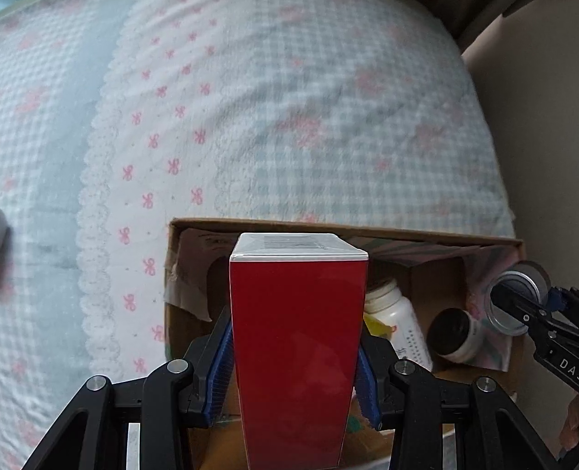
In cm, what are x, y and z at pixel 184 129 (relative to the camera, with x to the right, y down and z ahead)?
(-10.4, -10.7, 25.6)

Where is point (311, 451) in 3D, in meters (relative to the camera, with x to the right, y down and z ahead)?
(0.009, 0.091, 0.093)

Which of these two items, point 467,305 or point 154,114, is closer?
point 154,114

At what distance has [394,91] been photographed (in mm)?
326

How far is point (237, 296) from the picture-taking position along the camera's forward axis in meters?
0.082

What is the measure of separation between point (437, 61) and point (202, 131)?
406mm

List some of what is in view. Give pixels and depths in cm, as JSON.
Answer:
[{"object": "red carton", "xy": [299, 352], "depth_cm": 8.5}, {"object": "cardboard box", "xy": [517, 246], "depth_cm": 21.7}, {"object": "bed", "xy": [292, 98], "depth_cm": 28.7}, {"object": "white bottle", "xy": [397, 323], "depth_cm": 22.7}, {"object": "dark-lidded jar", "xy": [457, 333], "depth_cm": 23.7}]

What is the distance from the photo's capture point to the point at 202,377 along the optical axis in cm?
7.3

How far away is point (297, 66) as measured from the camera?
29.8 cm

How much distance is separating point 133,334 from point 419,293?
293 millimetres

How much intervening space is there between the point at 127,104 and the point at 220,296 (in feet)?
0.744

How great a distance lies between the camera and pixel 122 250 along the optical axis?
22.8 centimetres

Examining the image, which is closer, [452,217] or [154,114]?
[154,114]

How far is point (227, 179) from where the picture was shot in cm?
25.9

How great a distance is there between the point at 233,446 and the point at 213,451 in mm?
17

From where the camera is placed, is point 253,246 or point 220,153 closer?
point 253,246

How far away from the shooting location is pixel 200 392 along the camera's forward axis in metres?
0.069

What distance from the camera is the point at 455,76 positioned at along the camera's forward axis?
37.2 centimetres
